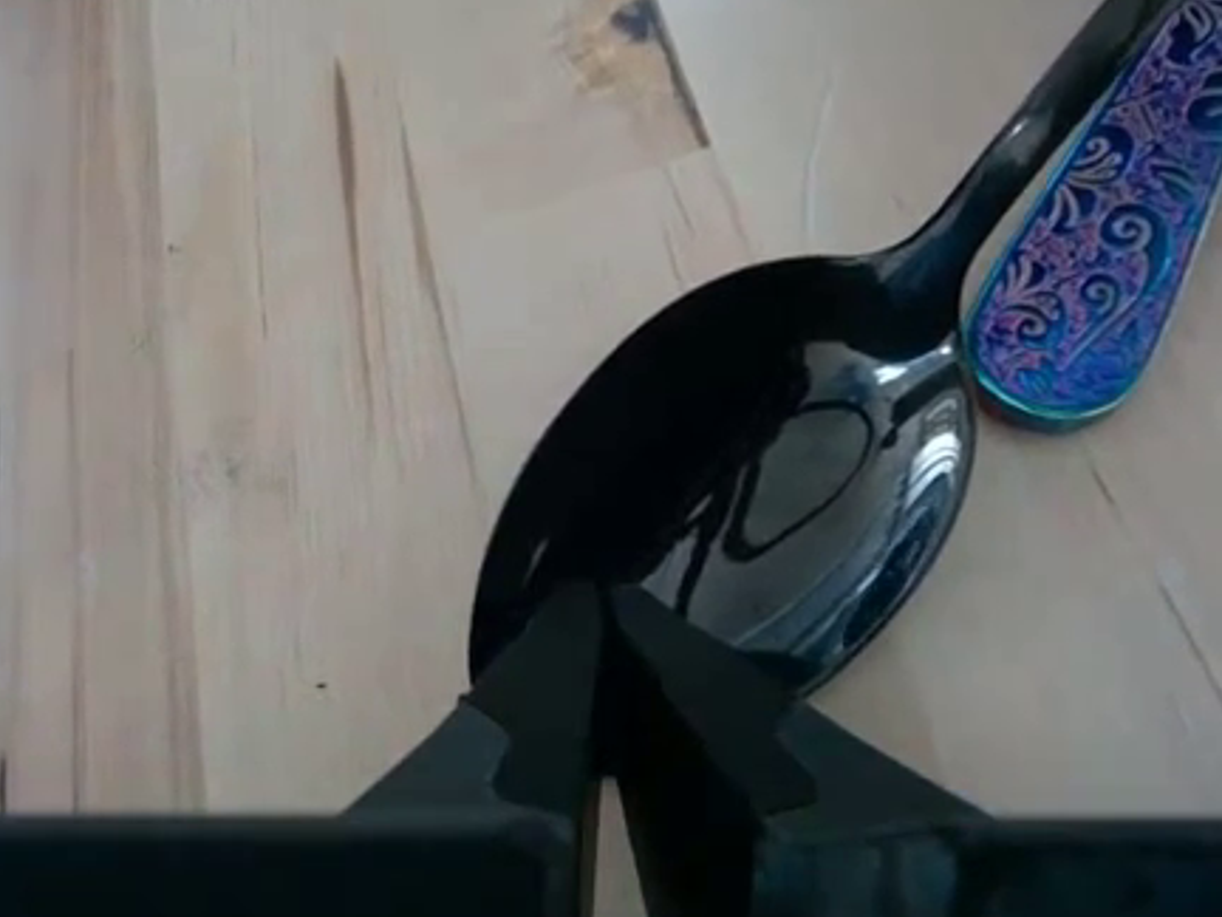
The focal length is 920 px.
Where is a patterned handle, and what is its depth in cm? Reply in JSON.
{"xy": [1070, 315], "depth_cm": 10.5}
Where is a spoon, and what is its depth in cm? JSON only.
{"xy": [742, 482], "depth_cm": 11.0}
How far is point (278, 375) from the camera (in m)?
0.134
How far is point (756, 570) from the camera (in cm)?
10.7
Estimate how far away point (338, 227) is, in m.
0.140
